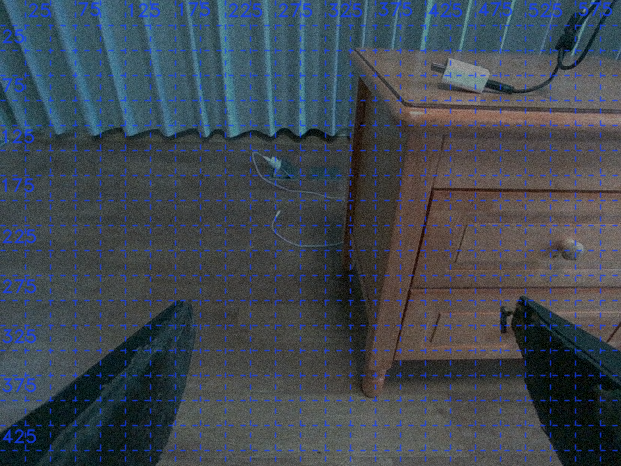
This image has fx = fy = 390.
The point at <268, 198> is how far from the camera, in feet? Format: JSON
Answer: {"result_ft": 4.3}
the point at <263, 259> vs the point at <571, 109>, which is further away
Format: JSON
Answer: {"result": "point at <263, 259>"}
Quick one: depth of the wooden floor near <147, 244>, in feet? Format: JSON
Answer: {"result_ft": 3.5}
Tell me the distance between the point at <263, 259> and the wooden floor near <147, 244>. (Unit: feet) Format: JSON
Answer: {"result_ft": 1.1}
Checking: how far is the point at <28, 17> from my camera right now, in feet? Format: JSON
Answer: {"result_ft": 4.8}
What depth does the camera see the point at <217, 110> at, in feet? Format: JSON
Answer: {"result_ft": 5.6}
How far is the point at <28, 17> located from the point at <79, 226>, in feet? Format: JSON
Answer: {"result_ft": 3.1}
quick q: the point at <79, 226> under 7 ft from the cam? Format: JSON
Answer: {"result": true}
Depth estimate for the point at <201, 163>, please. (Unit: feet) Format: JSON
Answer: {"result_ft": 5.0}
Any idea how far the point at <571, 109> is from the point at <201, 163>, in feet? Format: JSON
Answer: {"result_ft": 4.4}
